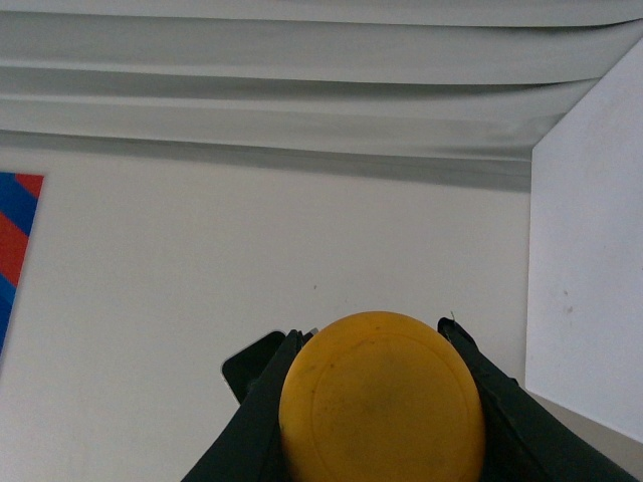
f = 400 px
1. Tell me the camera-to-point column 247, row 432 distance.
6.4 cm
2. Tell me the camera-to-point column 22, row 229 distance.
95.3 cm
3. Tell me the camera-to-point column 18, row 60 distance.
58.9 cm
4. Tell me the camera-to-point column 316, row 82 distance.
59.4 cm
